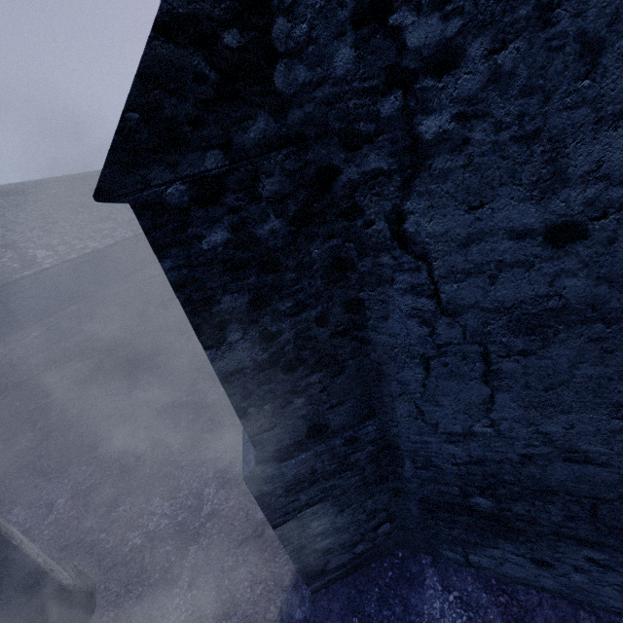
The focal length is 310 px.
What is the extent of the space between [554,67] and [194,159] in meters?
1.88

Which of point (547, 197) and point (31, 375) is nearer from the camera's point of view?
point (547, 197)

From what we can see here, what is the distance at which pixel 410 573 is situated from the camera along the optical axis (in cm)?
377

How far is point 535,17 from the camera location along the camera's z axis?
1372 millimetres

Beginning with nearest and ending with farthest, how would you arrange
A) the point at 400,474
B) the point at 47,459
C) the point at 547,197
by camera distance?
the point at 547,197 < the point at 400,474 < the point at 47,459

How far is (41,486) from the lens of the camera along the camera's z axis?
22.2 feet

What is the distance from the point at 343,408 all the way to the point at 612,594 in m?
3.08

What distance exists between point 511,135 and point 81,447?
9.91 metres

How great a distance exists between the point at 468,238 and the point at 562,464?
2006 millimetres

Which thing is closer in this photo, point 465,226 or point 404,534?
point 465,226

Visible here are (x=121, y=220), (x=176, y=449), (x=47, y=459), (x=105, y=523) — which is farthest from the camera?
(x=121, y=220)

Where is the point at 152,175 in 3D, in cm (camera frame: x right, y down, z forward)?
(-94, -80, 184)

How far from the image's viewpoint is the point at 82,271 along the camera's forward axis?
23328 millimetres

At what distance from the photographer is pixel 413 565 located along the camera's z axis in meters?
3.83

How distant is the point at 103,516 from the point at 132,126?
677 centimetres

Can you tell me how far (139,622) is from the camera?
13.3 feet

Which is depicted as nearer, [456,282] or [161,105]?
[161,105]

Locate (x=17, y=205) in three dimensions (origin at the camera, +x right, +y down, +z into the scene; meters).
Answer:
(-22.33, -8.01, 23.62)

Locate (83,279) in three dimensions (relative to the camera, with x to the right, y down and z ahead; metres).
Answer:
(-17.12, -2.37, 23.36)

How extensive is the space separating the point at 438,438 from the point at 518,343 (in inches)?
47.8

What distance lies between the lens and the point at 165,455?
6617 millimetres

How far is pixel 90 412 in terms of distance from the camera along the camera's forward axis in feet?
29.3

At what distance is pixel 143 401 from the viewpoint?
8680mm
